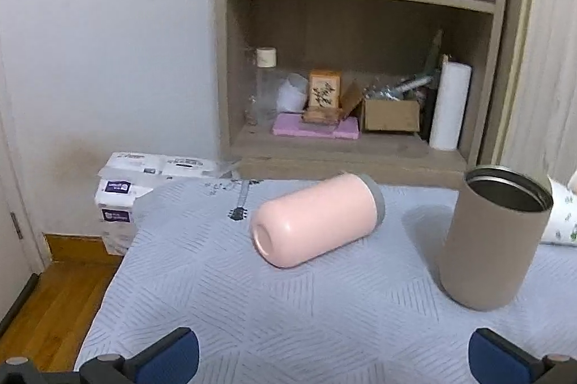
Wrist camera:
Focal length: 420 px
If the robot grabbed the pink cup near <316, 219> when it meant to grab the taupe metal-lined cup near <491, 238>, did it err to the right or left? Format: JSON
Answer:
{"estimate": "left"}
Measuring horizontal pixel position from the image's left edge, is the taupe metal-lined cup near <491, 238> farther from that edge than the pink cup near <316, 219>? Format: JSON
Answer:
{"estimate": "yes"}
